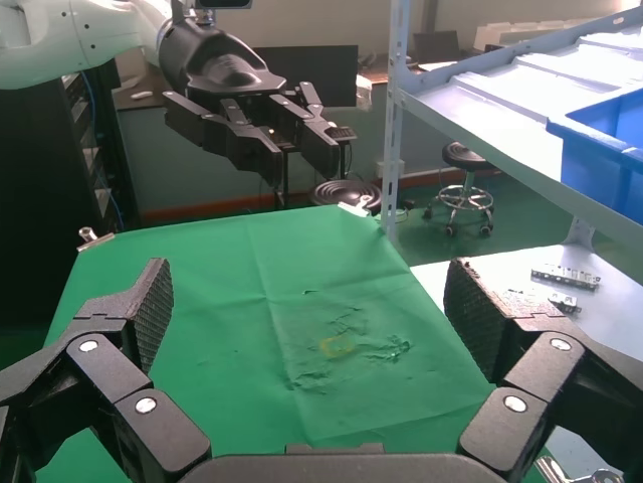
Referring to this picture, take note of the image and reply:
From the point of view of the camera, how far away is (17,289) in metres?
1.917

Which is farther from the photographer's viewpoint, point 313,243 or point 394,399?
point 313,243

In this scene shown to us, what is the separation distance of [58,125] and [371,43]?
5.841 feet

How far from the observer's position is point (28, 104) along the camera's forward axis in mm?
1581

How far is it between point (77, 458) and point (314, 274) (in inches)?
17.79

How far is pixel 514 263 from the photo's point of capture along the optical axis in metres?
1.014

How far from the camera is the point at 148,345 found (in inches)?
4.84

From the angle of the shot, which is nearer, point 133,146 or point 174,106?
point 174,106

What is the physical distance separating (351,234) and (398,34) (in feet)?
1.226

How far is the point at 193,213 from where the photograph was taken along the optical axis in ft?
9.254

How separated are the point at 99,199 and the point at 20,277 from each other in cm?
52.0

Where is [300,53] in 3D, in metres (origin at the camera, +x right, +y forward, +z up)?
(-0.103, 2.127, 0.908)

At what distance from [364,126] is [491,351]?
2.810m

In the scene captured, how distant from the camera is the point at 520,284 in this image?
0.943 m

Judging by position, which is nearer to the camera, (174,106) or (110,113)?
(174,106)

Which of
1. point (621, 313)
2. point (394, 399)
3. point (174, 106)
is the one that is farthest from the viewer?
point (621, 313)

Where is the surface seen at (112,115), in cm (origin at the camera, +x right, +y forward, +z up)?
(-107.0, 215.5, 64.4)

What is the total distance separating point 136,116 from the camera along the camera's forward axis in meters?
2.440

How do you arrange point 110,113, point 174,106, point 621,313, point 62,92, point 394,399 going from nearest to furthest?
point 174,106
point 394,399
point 621,313
point 62,92
point 110,113

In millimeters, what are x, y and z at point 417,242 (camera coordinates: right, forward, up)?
(564, 2665, -4)

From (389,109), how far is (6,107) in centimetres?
155.3

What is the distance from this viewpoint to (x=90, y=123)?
6.852 feet

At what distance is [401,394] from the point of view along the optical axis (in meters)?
0.566
